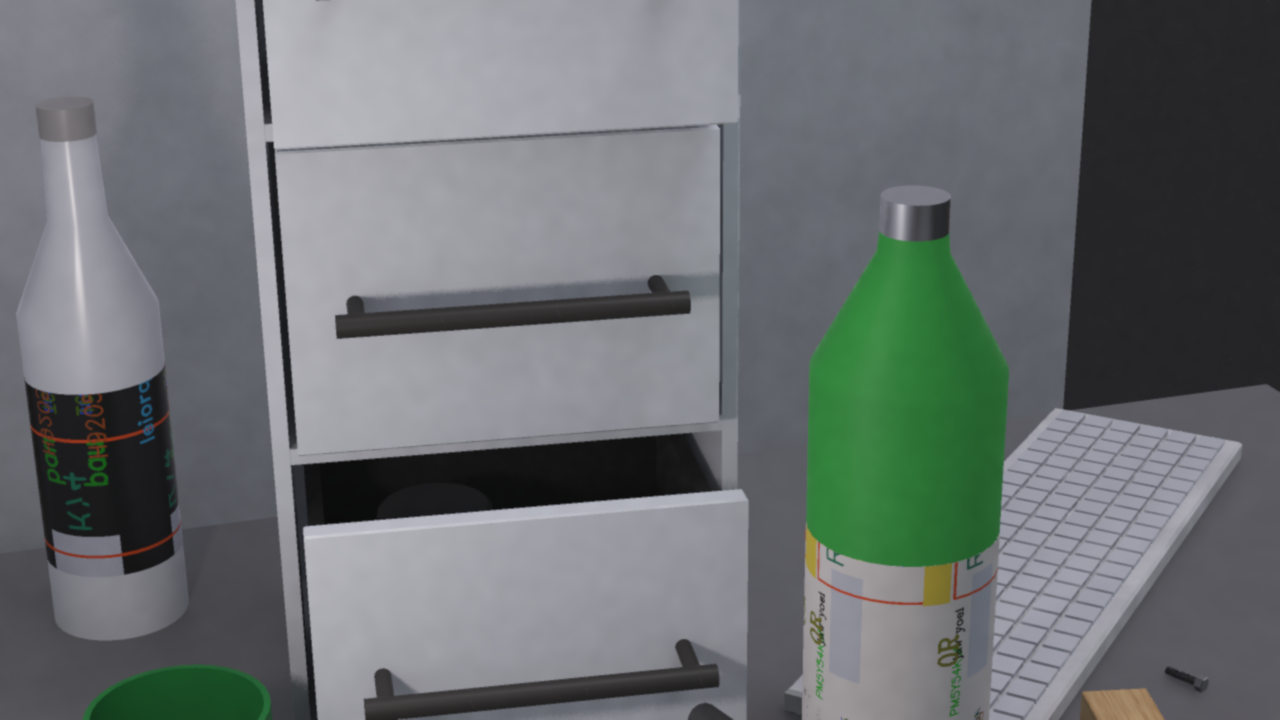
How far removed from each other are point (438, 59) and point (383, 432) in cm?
19.4

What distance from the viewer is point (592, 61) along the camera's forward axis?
35.74 inches

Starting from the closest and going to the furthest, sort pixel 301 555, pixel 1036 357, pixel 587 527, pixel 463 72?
pixel 463 72
pixel 587 527
pixel 301 555
pixel 1036 357

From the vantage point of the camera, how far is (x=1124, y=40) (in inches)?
212.56

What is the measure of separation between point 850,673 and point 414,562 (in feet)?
0.67

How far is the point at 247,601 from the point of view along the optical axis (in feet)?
3.99

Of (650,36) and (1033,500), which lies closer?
(650,36)

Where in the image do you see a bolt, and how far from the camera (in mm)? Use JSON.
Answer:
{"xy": [1188, 678], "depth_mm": 1112}

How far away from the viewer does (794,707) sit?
1.09 m

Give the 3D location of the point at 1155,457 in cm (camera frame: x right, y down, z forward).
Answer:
(33.5, 6.3, 135.1)

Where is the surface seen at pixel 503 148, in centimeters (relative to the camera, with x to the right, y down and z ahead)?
(-6.3, -9.7, 95.3)

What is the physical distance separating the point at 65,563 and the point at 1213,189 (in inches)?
132.32

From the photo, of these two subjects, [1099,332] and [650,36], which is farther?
[1099,332]

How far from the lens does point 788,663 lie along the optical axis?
1141 mm

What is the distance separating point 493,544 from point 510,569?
0.051ft

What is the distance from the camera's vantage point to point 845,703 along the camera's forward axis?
0.94 m

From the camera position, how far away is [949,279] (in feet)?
2.93

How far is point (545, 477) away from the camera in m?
1.15
